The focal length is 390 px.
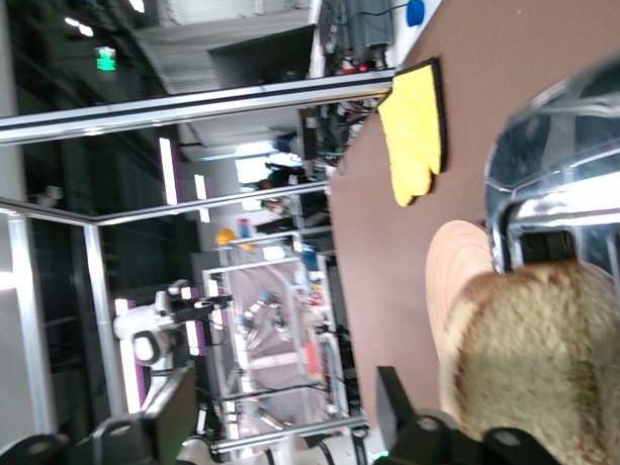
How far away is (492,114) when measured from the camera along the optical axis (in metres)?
0.489

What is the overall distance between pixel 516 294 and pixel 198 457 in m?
1.275

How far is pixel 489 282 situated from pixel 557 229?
0.120ft

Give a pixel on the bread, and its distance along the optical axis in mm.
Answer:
[540, 368], 157 mm

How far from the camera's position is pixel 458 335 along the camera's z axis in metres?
0.178

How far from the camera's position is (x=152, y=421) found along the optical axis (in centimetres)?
11.6

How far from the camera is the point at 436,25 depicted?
597 mm

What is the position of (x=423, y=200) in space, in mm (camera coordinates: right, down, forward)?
(218, -61, 755)

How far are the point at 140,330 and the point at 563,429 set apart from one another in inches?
45.48

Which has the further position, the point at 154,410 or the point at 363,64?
the point at 363,64

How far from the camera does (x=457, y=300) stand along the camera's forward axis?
0.627 ft

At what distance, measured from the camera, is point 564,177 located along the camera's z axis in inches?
5.61

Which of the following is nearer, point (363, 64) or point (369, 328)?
point (363, 64)

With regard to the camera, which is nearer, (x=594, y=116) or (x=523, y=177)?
(x=594, y=116)

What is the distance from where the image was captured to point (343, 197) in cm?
159.0

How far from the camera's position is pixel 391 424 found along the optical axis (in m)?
0.116

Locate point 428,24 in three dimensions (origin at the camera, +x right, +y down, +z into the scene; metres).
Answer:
(0.189, -0.331, 0.623)

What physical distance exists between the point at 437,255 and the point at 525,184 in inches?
19.03
